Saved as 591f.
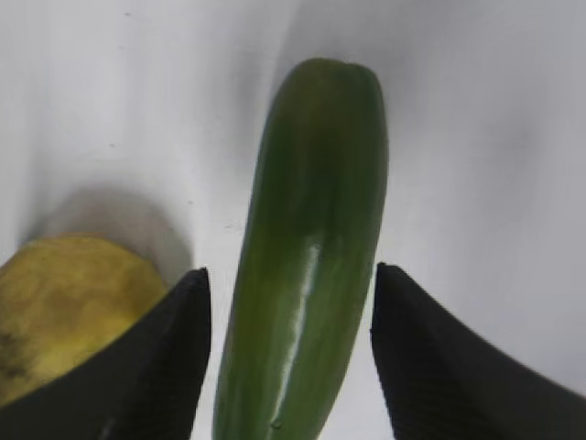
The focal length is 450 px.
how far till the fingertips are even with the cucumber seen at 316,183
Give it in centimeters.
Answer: 2.8
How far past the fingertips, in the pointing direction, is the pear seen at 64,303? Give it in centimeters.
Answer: 1.5
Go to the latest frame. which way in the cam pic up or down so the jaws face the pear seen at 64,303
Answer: down
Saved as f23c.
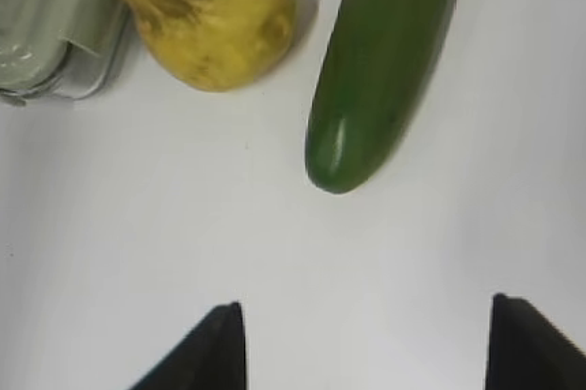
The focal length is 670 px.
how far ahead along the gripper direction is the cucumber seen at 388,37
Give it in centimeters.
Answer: 19.6
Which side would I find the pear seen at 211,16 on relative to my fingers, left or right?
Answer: left
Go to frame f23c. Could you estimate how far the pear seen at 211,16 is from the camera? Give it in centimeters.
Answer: 29.0
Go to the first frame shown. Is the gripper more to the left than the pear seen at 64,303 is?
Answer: no
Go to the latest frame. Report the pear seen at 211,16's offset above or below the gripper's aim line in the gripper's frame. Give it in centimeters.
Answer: 2.7 up
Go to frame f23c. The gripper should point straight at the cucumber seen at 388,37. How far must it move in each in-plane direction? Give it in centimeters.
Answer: 1.4 right, 1.8 up
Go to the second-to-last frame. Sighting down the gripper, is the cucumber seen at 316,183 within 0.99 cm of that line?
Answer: no
